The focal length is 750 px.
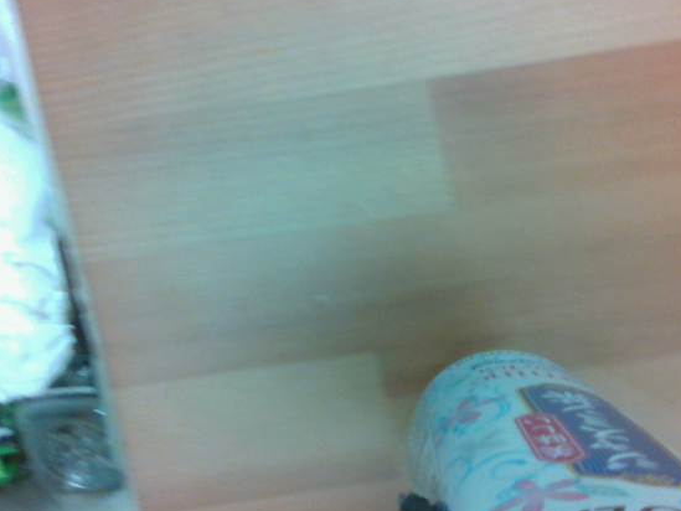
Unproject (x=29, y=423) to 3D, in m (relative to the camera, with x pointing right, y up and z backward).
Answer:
(-0.171, -0.092, -0.421)

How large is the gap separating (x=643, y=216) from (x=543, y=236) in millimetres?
35

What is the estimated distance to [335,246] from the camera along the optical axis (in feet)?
0.850

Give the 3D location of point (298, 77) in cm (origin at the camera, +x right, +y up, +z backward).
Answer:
(-1.4, 6.1, -25.5)

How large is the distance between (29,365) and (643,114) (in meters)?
0.335

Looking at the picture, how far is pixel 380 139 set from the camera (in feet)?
0.841

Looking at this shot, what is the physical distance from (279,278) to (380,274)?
0.114 feet

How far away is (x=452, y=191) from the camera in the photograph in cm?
25.8

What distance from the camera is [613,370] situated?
0.859 feet

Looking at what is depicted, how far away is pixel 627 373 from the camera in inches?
10.31

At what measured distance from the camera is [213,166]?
25.7cm

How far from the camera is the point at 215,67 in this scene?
0.835ft

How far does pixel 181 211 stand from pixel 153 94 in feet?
0.132

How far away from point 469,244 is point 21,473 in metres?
0.307

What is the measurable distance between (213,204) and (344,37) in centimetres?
7.2

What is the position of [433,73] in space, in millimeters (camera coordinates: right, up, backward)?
(32, 62, -254)

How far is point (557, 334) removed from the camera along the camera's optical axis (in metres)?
0.261

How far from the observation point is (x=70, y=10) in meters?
0.253
